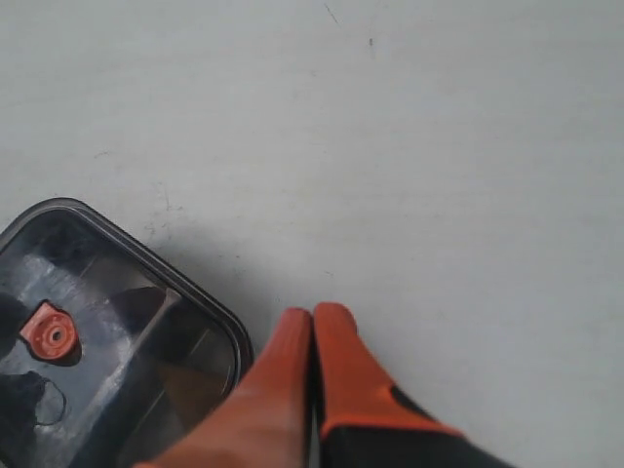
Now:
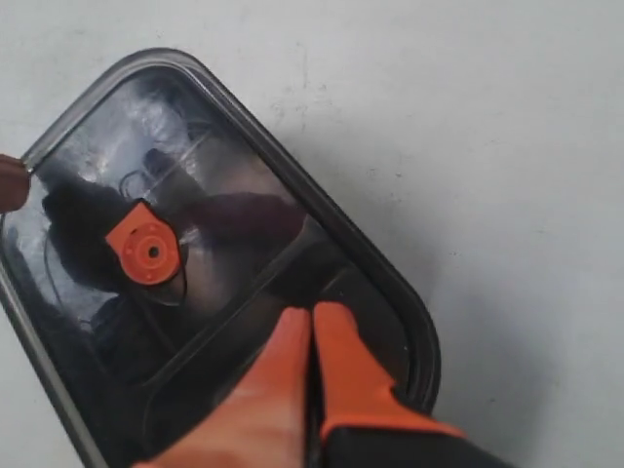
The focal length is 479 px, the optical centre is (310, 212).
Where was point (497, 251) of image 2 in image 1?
[306, 292]
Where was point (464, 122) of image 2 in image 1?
[274, 214]
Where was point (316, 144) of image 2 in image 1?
[179, 247]
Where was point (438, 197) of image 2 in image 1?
[265, 265]
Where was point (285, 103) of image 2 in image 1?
[155, 223]
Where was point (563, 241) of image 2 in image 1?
[342, 276]
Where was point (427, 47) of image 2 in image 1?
[246, 172]
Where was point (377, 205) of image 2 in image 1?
[226, 279]
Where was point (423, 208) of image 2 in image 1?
[257, 274]
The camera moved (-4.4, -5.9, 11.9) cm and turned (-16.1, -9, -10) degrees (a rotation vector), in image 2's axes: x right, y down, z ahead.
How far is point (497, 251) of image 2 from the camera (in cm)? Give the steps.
Same point in image 1: (306, 292)
Lens distortion: small
With the camera's turn undone = (306, 292) rotated by (16.1, 9, 10) degrees = (380, 162)
Parallax in x = 380 - 497 = -117 px
Pixels from centre = 380 - 310 = 70 px
Depth = (focal length * move right - pixels from centre * move ahead) / parallax = (479 * (-4.4) - 70 * 11.9) / (-117) = (-2107.6 - 833) / (-117) = -2940.6 / (-117) = 25.1 cm
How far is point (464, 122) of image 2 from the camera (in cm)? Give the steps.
Same point in image 1: (274, 214)
Lens distortion: small
With the camera's turn undone = (274, 214) rotated by (16.1, 9, 10) degrees = (362, 76)
Parallax in x = 362 - 464 = -102 px
Pixels from centre = 362 - 310 = 52 px
Depth = (focal length * move right - pixels from centre * move ahead) / parallax = (479 * (-4.4) - 52 * 11.9) / (-102) = (-2107.6 - 618.8) / (-102) = -2726.4 / (-102) = 26.7 cm
